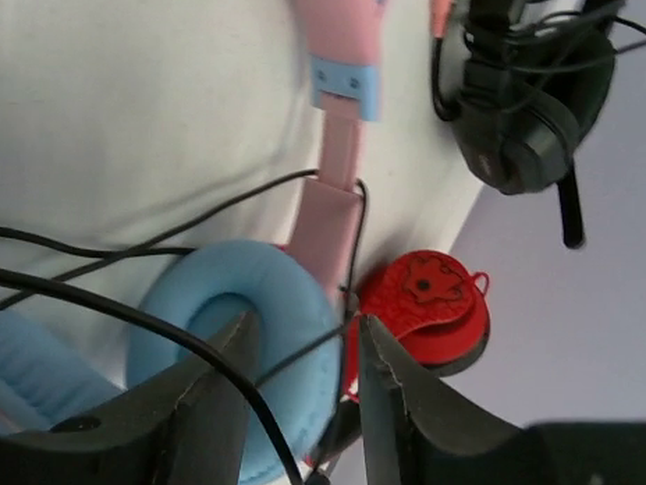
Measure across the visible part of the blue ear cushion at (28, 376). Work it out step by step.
Real span ≈ 2.2 cm
Opposite edges: (1, 410), (59, 341)
Apparent span = √((59 − 1)² + (410 − 341)²) = 90 px
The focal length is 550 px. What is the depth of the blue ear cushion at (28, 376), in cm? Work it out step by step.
Distance = focal length × real span ÷ apparent span = 550 × 2.2 ÷ 90 = 13.4 cm
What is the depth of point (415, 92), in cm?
29.9
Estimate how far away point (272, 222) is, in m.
0.252
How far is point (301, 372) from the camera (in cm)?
17.9
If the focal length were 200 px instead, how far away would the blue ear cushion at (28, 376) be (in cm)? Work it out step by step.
Distance = focal length × real span ÷ apparent span = 200 × 2.2 ÷ 90 = 4.9 cm
